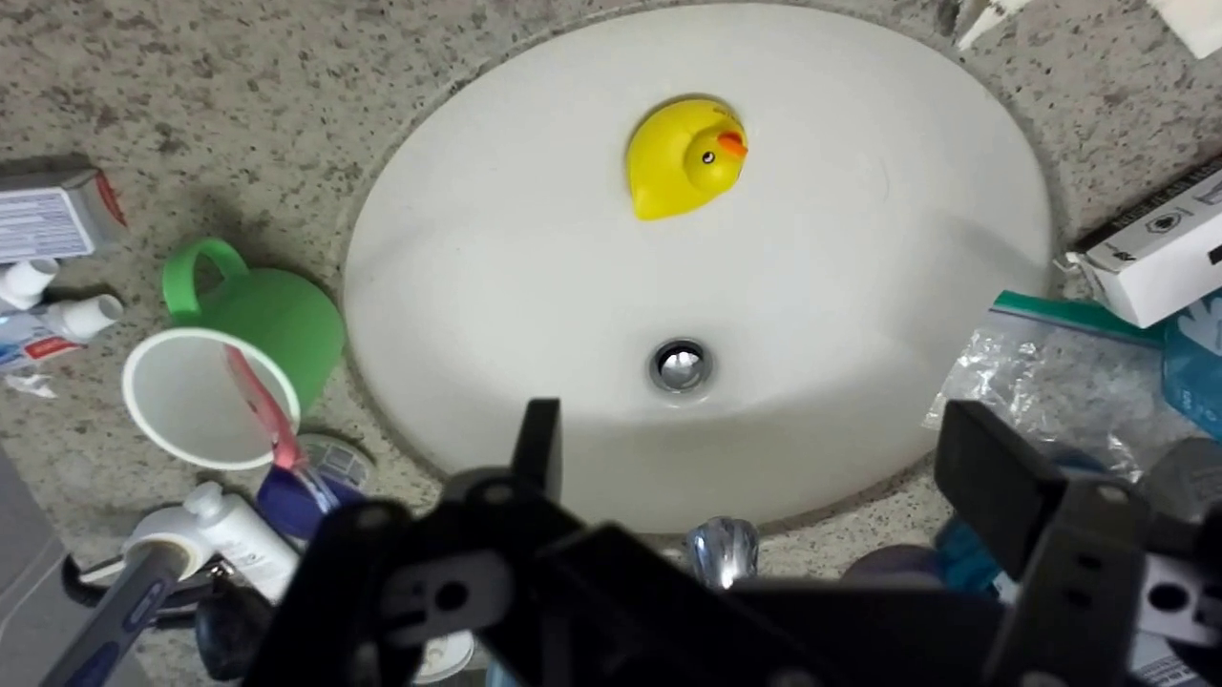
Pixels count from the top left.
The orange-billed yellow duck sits 37.3 cm from the camera.
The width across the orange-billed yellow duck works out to 6.6 cm.
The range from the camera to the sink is 41.9 cm.
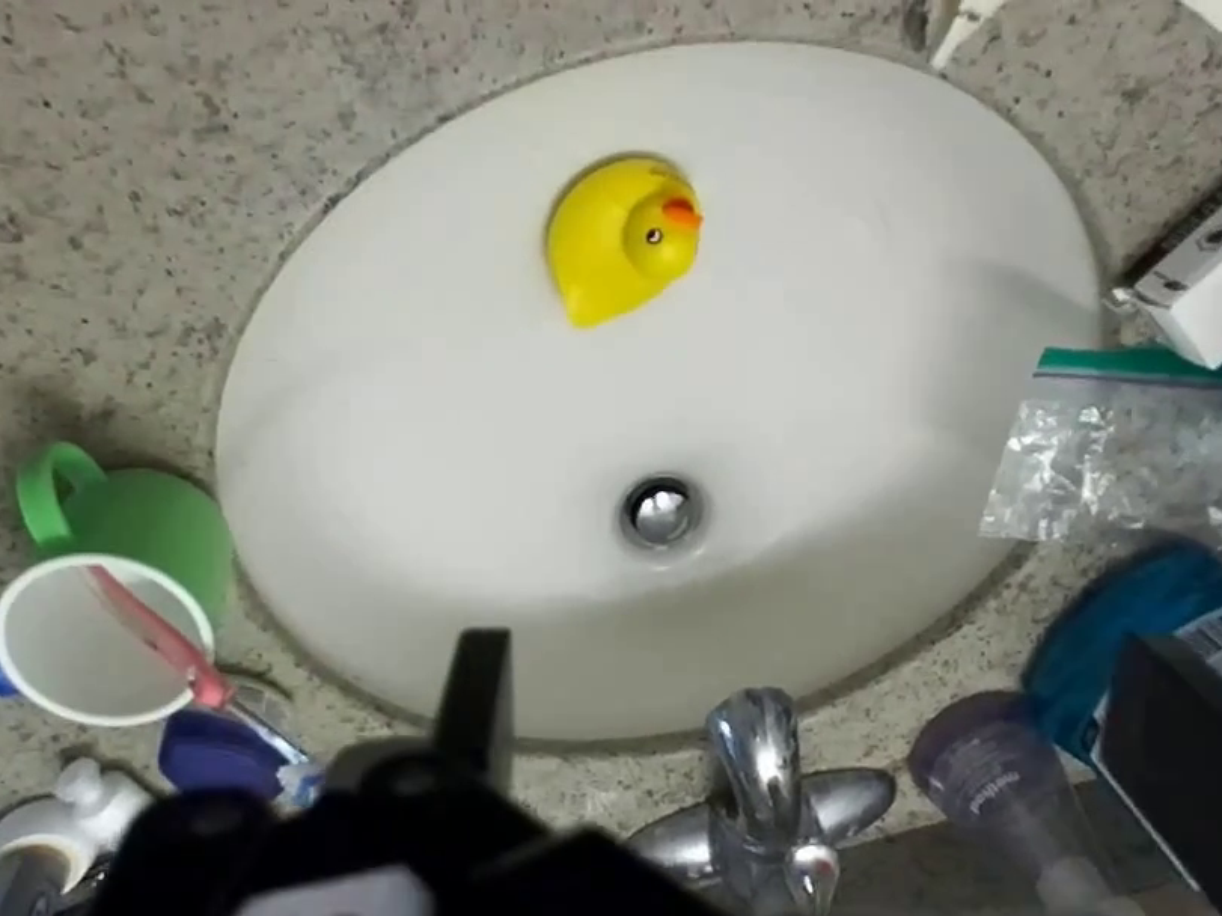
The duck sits 46.9 cm from the camera.
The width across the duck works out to 6.7 cm.
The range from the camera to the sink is 51.1 cm.
